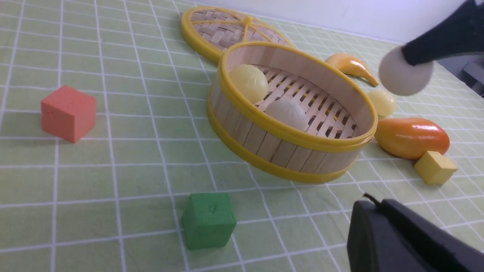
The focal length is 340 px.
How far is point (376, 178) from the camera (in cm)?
45.8
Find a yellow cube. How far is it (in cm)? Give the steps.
Location: (436, 167)
Endpoints: (423, 181), (445, 156)
Size in the image = sqrt((445 - 423)^2 + (181 - 156)^2) = 33 px
True size ≈ 4.7 cm
Distance = focal length * true size / size in the image = 340 * 4.7 / 33 = 48.4 cm
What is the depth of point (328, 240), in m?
0.346
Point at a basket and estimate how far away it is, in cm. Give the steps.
Location: (310, 156)
Endpoints: (216, 79), (361, 149)
Size in the image = sqrt((361 - 216)^2 + (149 - 79)^2) = 161 px
True size ≈ 18.8 cm
Distance = focal length * true size / size in the image = 340 * 18.8 / 161 = 39.7 cm
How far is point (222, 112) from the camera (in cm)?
40.1
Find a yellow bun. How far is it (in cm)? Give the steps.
Location: (247, 76)
Endpoints: (237, 65), (263, 98)
Size in the image = sqrt((263 - 237)^2 + (98 - 65)^2) = 42 px
True size ≈ 5.3 cm
Distance = focal length * true size / size in the image = 340 * 5.3 / 42 = 42.9 cm
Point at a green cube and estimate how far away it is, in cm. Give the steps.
Location: (209, 221)
Endpoints: (206, 193), (211, 248)
Size in the image = sqrt((211 - 206)^2 + (248 - 193)^2) = 55 px
True size ≈ 4.6 cm
Distance = focal length * true size / size in the image = 340 * 4.6 / 55 = 28.4 cm
